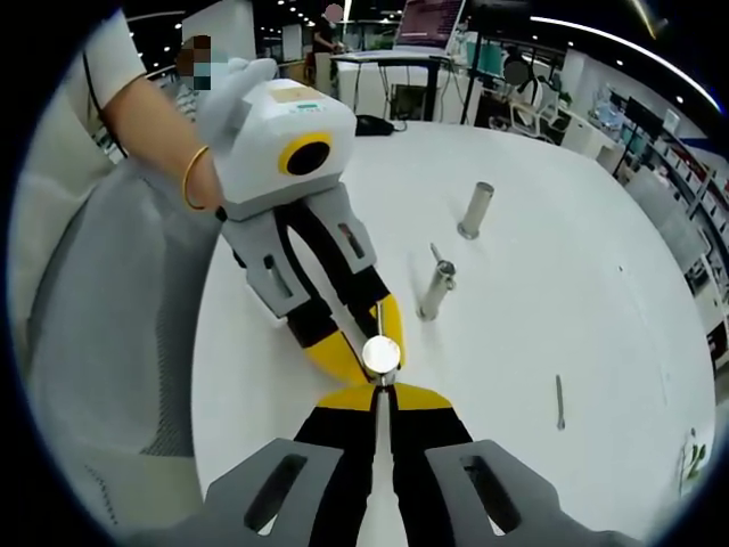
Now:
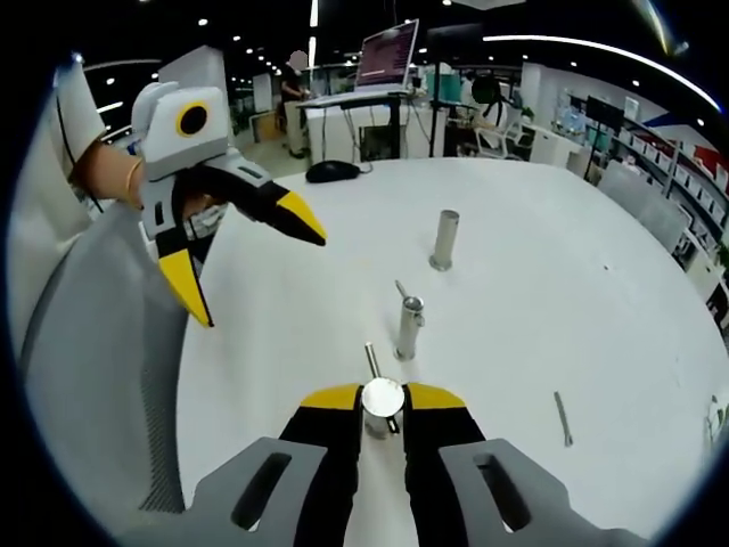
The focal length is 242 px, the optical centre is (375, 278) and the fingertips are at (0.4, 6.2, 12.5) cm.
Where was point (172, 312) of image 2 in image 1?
[193, 251]
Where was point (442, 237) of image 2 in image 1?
[473, 207]
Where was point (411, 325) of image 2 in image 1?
[441, 287]
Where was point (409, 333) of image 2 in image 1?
[436, 294]
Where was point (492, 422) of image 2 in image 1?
[492, 398]
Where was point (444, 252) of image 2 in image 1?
[474, 222]
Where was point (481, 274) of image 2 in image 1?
[505, 249]
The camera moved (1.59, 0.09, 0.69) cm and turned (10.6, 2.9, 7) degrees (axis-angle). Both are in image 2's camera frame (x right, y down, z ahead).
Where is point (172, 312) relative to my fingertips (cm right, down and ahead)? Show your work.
Match in image 1: (193, 251)
Lens distortion: too large to triangulate
Depth: about 21.4 cm
Right of the camera: about -24.6 cm
Down from the camera: about 4.1 cm
Offset = (right, down, depth) - fingertips = (-24.6, 4.1, 21.4) - (0.4, 6.2, 12.5) = (-25.0, -2.1, 8.9) cm
Would the fingertips close on that exact spot? no
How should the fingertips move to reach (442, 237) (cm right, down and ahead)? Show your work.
Match in image 1: (473, 207)
Lens distortion: small
Corrected for the turn = (473, 207) rotated by (-10.6, -2.9, -7) degrees = (449, 244)
Disparity in x = 449 - 442 = 7 px, too small to triangulate
Depth: about 23.7 cm
Right of the camera: about 6.7 cm
Down from the camera: about -4.2 cm
Offset = (right, down, depth) - fingertips = (6.7, -4.2, 23.7) - (0.4, 6.2, 12.5) = (6.3, -10.4, 11.2) cm
Would the fingertips close on that exact spot? no
